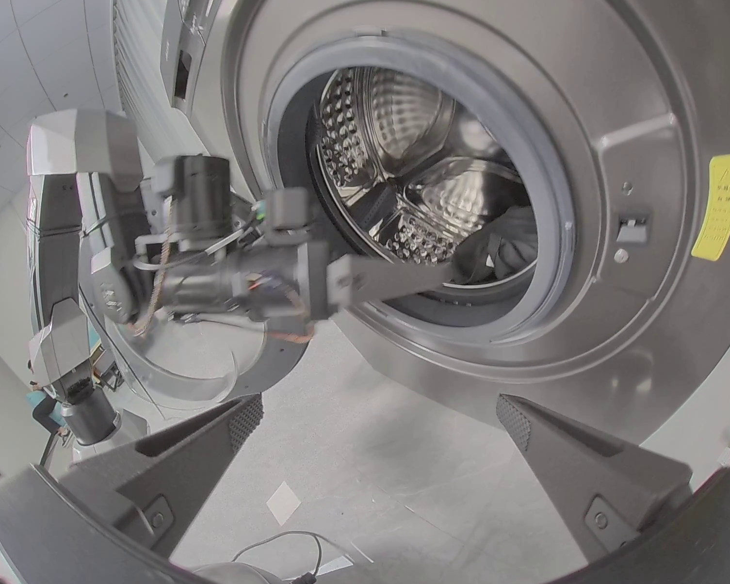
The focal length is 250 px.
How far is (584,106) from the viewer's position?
0.234 ft

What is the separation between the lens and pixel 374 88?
0.405m

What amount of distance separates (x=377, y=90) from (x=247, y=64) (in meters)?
0.331

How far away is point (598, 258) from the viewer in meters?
0.116

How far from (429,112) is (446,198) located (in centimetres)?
18.4

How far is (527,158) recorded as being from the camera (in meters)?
0.102

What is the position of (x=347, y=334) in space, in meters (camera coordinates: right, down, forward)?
(-0.042, 0.100, 0.587)

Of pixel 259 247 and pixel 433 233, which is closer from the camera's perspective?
pixel 259 247

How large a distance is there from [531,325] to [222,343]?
18.56 inches

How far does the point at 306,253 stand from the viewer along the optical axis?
0.142 meters

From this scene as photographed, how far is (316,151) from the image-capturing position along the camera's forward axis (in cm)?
29.6

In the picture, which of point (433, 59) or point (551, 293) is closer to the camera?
point (433, 59)

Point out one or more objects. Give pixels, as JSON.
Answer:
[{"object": "loose cable", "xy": [319, 551]}]

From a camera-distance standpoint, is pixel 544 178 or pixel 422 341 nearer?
pixel 544 178

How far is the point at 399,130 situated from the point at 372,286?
446 mm

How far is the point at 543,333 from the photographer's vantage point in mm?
191

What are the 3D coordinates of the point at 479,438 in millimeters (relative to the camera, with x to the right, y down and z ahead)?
(228, 299, 444)

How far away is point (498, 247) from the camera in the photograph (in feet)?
0.942
